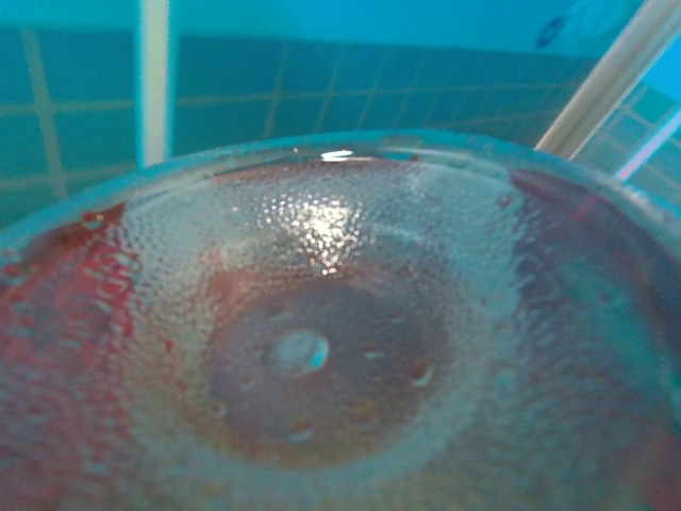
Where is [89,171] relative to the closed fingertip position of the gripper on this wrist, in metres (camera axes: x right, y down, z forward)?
(-0.118, -0.073, 0.098)

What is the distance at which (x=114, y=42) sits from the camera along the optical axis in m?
0.157

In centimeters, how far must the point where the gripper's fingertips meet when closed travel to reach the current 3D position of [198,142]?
17.1

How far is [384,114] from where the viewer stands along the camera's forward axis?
29.4 cm

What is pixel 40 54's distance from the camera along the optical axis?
0.147 m

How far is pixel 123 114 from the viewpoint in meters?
0.181

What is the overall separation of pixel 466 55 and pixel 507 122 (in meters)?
0.152

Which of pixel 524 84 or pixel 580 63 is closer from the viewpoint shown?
pixel 524 84

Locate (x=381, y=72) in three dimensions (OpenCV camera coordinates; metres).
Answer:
(0.026, -0.115, 0.260)

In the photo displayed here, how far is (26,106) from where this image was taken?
0.512 feet

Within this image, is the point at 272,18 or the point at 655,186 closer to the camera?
the point at 272,18

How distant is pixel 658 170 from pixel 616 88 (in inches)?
4.16

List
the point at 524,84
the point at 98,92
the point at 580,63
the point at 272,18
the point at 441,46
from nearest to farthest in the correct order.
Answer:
the point at 98,92 → the point at 272,18 → the point at 441,46 → the point at 524,84 → the point at 580,63

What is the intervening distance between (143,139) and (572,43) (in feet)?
1.286

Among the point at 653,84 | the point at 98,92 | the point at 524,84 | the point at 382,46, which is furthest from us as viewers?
the point at 653,84

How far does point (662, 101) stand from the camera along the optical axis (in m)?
0.453

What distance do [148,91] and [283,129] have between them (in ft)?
0.271

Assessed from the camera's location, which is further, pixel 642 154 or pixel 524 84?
pixel 642 154

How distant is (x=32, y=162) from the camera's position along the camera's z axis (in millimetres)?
172

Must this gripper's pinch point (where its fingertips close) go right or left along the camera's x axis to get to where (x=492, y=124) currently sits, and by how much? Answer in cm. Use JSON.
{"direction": "right", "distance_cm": 14.9}

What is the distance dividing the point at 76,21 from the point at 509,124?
1.305ft

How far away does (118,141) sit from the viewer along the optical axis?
0.618 feet

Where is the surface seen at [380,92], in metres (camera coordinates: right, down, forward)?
(0.026, -0.108, 0.273)

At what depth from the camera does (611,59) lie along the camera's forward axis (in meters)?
0.446

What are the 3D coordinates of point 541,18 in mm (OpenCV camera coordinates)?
(159, -187, 324)

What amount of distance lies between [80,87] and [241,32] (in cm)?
7.1
